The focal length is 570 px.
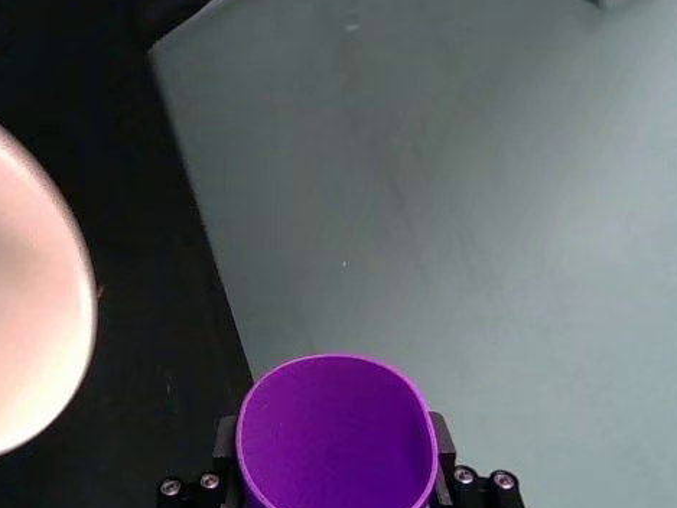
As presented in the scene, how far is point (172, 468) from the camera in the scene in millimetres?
364

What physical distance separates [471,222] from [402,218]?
0.301ft

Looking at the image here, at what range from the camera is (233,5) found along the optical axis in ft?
2.982

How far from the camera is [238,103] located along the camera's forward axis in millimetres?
884

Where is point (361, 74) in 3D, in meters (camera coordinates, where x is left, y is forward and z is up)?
(-0.033, 0.827, 0.264)

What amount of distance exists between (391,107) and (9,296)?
65.4 centimetres

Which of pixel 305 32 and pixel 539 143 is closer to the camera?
pixel 539 143

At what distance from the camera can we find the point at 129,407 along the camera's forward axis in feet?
1.139

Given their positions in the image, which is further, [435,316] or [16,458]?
[435,316]

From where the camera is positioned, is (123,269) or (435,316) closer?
(123,269)

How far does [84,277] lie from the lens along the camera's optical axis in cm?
23.7

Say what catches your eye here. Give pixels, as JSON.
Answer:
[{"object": "cup", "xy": [335, 459]}]

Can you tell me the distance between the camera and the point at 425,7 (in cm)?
80.9

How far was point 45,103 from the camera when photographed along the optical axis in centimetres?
38.4

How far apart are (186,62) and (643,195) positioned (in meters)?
0.702

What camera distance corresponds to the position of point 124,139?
461mm

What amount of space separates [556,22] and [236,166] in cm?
49.2

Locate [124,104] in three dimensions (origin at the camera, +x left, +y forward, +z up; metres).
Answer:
(0.188, 0.483, 0.132)
